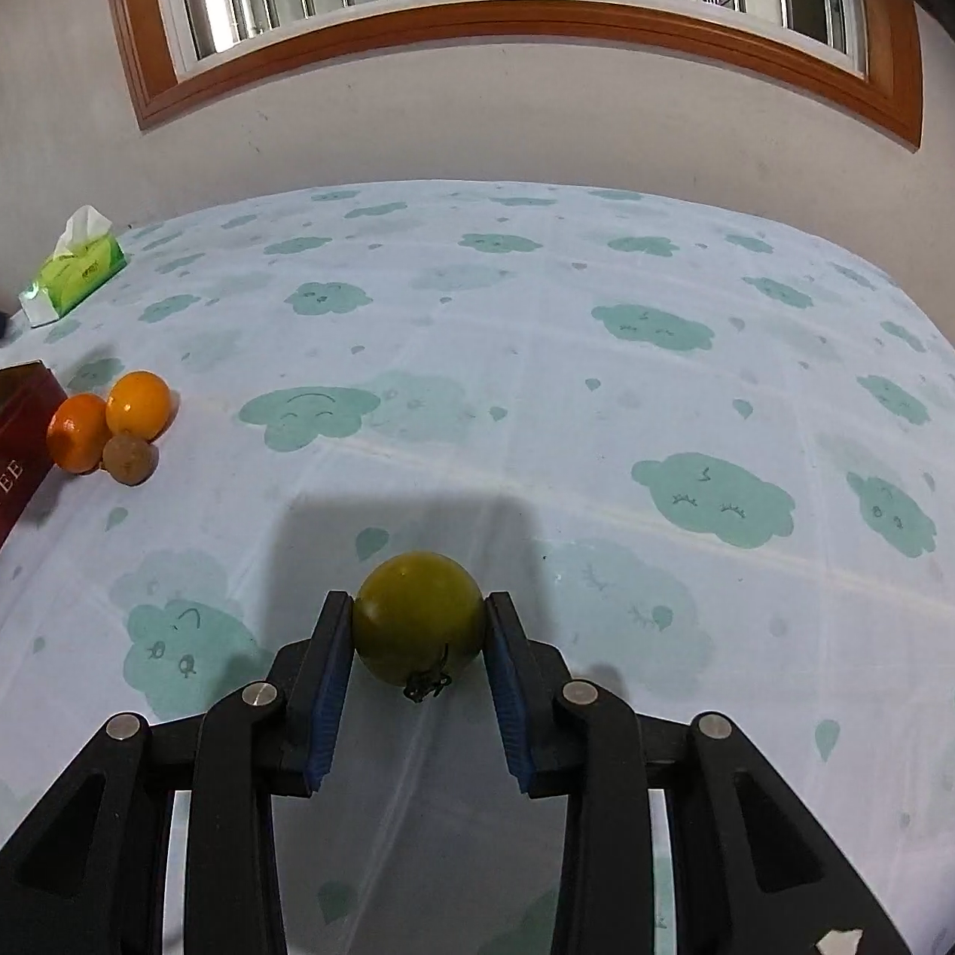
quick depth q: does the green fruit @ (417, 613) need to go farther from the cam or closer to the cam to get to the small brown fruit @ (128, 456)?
farther
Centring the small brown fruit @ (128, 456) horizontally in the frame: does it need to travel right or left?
right
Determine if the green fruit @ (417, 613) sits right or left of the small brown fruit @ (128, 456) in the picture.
right
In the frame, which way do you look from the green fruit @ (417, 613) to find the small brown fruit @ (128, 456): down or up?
up
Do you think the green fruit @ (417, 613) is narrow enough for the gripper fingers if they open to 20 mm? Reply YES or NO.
NO.
